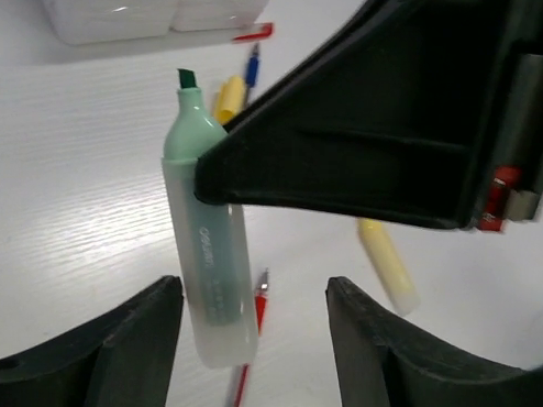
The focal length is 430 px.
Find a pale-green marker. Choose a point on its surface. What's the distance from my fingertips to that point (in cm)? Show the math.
Where the fingertips would meet: pixel (253, 284), depth ≈ 14.9 cm
Pale-green marker: pixel (209, 231), depth ≈ 13.8 cm
Forward = object depth - fingertip depth = 13.8 - 14.9 = -1.1 cm
Right of the fingertips ≈ -1.4 cm
Down from the fingertips ≈ -1.8 cm
Straight-line distance = √(forward² + right² + down²) = √((-1.1)² + (-1.4)² + (-1.8)²) = 2.5 cm
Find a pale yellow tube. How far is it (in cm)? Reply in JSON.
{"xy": [392, 274], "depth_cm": 38.5}
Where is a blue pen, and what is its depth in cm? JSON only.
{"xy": [253, 65], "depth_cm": 39.1}
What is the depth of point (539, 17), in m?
0.106
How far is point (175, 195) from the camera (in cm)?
13.6
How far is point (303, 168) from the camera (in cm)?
12.9
